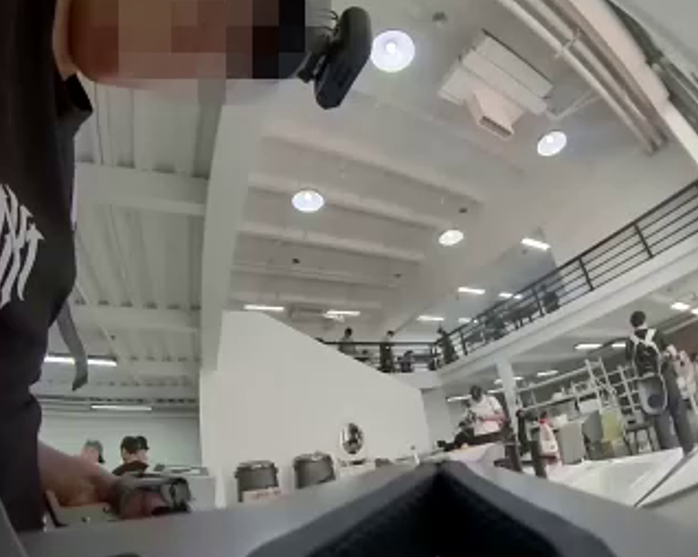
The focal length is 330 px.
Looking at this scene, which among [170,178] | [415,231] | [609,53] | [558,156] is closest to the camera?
[170,178]

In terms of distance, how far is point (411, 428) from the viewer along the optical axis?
18.644 ft

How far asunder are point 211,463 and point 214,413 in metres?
0.669

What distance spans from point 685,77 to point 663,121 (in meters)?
1.374

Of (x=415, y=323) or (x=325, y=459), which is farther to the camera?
(x=415, y=323)

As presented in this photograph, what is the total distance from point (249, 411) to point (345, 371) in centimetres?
180.5

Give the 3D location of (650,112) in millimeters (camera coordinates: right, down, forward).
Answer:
(4788, -2967, 3761)

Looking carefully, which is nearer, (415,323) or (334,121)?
(334,121)

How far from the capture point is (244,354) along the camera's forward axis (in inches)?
194.37

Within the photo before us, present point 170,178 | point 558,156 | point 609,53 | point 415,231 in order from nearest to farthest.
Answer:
point 170,178 < point 609,53 < point 558,156 < point 415,231

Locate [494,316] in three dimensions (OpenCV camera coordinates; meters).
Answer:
(2.977, 0.786, 6.323)

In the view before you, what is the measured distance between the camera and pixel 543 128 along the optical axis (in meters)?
4.654

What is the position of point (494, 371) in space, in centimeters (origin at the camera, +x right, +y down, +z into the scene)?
(288.3, 189.7, 604.4)

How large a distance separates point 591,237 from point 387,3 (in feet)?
16.249

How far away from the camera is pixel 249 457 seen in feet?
13.882

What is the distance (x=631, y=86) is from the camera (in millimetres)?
3499

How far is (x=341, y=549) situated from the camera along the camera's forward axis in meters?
0.065

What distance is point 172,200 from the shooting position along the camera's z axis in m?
2.064

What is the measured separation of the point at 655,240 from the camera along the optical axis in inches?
158.32

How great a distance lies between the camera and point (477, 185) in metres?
5.741

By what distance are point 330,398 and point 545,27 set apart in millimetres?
6153

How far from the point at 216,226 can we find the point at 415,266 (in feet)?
18.656
